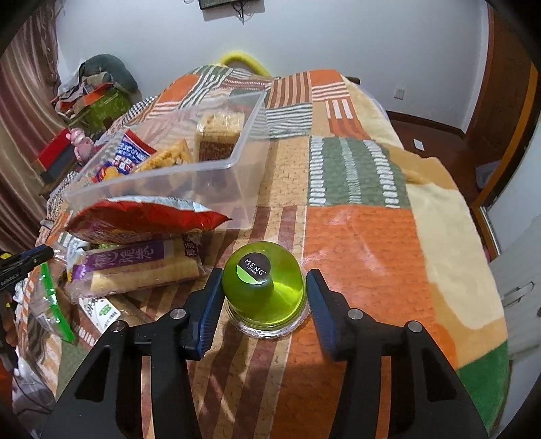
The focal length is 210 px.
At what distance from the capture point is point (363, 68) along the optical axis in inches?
42.53

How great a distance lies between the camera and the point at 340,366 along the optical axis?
3.76 inches

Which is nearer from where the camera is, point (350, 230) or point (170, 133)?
point (350, 230)

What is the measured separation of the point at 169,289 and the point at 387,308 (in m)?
0.162

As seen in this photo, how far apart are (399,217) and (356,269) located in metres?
0.065

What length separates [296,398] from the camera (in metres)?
0.086

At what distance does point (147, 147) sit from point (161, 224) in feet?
0.586

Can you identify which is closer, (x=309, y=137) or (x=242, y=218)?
(x=242, y=218)

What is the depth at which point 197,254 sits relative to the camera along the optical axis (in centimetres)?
15.3

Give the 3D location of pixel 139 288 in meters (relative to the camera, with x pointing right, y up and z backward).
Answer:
(-0.092, -0.047, -0.130)

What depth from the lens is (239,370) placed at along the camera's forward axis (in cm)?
10.3

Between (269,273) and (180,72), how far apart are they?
1739 millimetres

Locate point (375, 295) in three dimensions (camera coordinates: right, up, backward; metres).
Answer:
(0.075, -0.048, -0.121)

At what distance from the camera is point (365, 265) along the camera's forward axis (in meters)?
0.137

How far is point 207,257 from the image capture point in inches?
6.59

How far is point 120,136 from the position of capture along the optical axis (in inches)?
10.24

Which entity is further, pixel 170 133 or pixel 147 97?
pixel 147 97

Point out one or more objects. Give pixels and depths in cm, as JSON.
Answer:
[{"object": "blue biscuit bag", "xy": [125, 159], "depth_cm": 20.2}, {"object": "wafer block", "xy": [217, 135], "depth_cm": 15.4}, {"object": "red bag", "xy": [142, 220], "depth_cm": 9.8}, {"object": "purple-label pack", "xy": [135, 267], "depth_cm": 13.0}, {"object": "yellow cracker pack", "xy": [166, 156], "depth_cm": 20.0}, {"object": "green jelly cup", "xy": [265, 287], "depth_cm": 9.5}]
